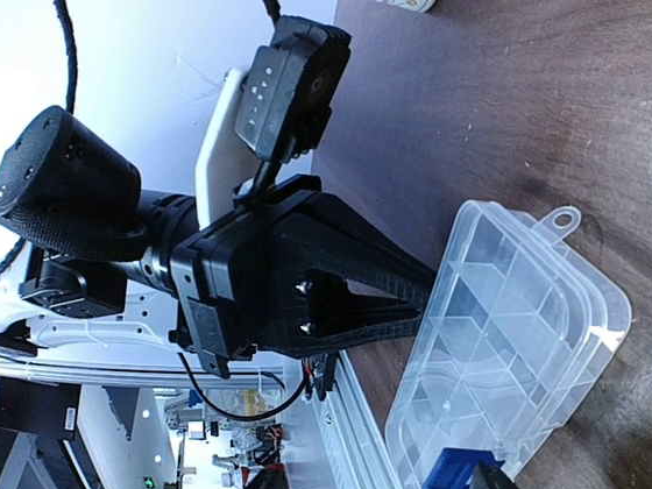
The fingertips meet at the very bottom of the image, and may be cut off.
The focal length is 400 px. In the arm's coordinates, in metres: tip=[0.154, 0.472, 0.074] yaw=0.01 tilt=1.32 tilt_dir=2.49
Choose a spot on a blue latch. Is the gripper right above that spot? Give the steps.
Blue latch: pixel (448, 482)
Where the gripper would land: (549, 456)
Offset right in the image ≈ -0.007 m
Offset up in the image ≈ -0.004 m
Image right, in the arm's axes = (cos(yaw), sin(yaw)) = (cos(0.01), sin(0.01)) = (1.000, 0.010)
Image up, in the arm's axes = (-sin(yaw), cos(yaw)) = (-0.010, 1.000)
Move = offset right × image right + offset up × image up = -0.007 × (1.000, 0.010) + (-0.004) × (-0.010, 1.000) = (-0.007, -0.004) m
Target = tip + move = (0.154, 0.472) + (-0.007, -0.004) = (0.147, 0.468) m
Distance to move = √((-0.007)² + (-0.004)²) = 0.008 m
Lined up (within 0.02 m)? 0.008 < 0.02, so yes
